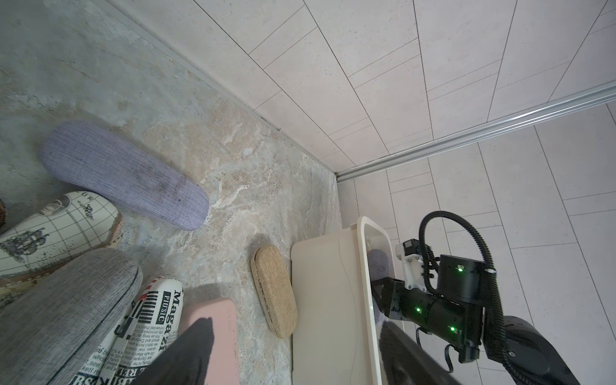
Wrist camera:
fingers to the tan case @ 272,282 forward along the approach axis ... 20.4 centimeters
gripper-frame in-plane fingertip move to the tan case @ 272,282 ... left 4.5 centimeters; down 18.9 centimeters
